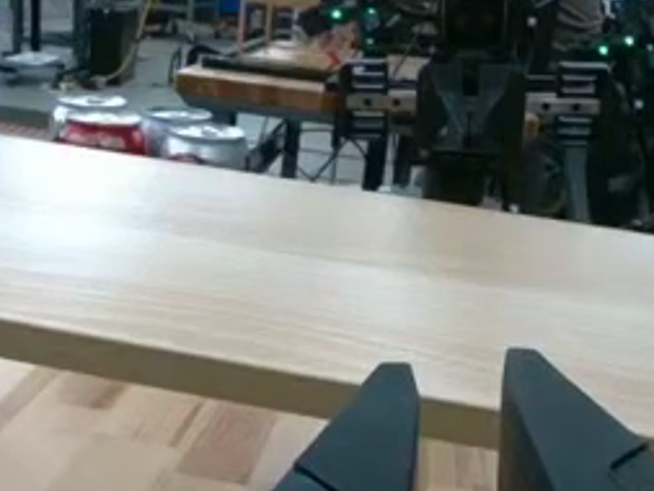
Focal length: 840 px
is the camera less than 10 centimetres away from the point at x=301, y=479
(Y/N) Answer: Y
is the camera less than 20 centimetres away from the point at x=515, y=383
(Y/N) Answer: Y
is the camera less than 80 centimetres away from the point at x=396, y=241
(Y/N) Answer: Y
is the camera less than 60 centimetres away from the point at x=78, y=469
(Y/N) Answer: Y
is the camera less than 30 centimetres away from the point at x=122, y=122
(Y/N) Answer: N
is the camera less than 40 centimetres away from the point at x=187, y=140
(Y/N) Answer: N
